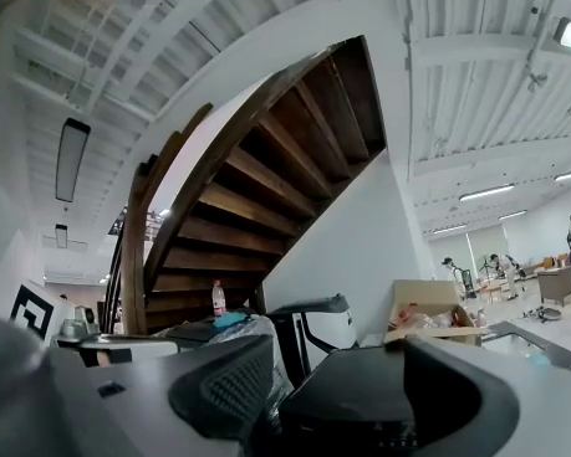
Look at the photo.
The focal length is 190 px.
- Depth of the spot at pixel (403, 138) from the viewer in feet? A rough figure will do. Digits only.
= 5
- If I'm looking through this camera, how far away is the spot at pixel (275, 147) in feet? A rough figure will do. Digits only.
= 4
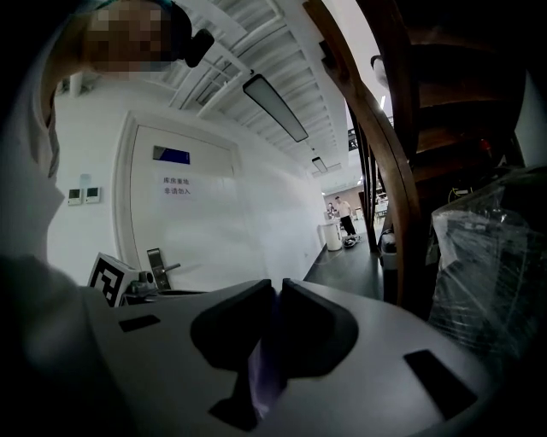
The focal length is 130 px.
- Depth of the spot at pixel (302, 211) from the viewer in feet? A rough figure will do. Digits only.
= 9
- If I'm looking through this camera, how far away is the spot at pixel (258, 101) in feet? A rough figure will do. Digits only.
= 3
